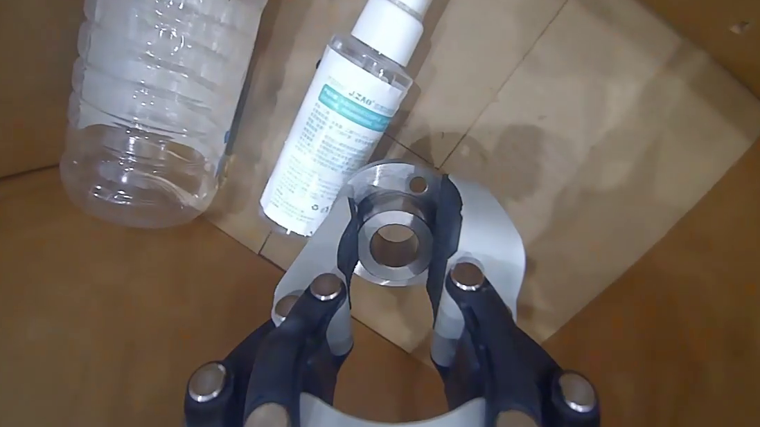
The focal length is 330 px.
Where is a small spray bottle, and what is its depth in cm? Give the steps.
Position in the image: (361, 84)
Endpoints: (320, 63), (398, 106)
Size in pixels = √((398 - 320)² + (106 - 63)²) = 89 px
True size ≈ 3.6 cm
Depth = focal length × true size / size in pixels = 330 × 3.6 / 89 = 13.3 cm
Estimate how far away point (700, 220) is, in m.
0.147
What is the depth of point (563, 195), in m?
0.163
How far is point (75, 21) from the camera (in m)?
0.131
